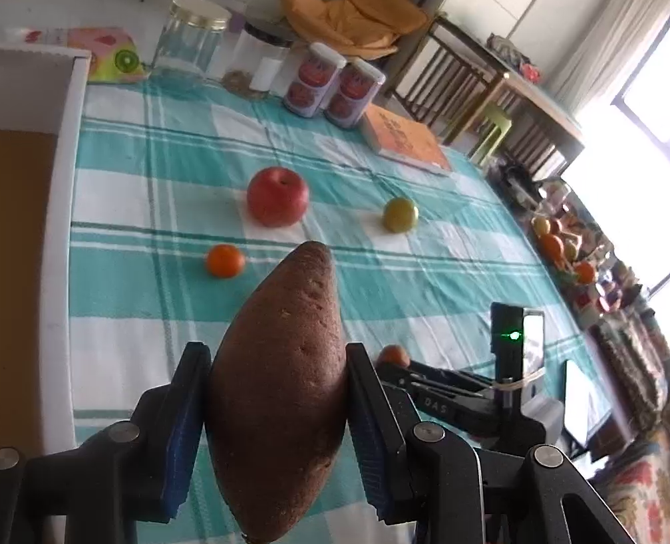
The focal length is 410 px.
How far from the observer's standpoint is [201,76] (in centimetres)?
53.5

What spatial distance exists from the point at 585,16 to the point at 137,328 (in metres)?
3.879

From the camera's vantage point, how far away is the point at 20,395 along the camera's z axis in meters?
0.205

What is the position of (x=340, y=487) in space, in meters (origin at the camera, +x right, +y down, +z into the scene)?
(0.010, 0.176, 0.305)

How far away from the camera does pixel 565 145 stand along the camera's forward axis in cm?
287.1

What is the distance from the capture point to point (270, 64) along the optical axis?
22.71 inches

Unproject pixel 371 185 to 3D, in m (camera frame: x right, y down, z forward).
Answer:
(0.059, -0.134, 0.633)

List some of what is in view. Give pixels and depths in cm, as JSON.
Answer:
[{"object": "brown sweet potato", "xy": [281, 394], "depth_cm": 9.4}, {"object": "tablet", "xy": [577, 407], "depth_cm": 56.9}, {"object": "white box", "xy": [58, 234], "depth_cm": 19.5}]

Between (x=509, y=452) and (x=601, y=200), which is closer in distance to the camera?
(x=509, y=452)

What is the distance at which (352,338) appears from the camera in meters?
0.411

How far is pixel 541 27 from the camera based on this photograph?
2542 mm

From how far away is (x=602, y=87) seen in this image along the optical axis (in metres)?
2.587

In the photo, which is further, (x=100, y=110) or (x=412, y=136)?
(x=412, y=136)

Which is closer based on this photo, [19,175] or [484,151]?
[19,175]

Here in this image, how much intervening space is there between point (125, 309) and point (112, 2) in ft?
7.621

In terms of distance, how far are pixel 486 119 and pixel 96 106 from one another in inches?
92.44

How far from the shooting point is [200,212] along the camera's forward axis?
40.6 centimetres

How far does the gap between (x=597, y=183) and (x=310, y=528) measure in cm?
337.4
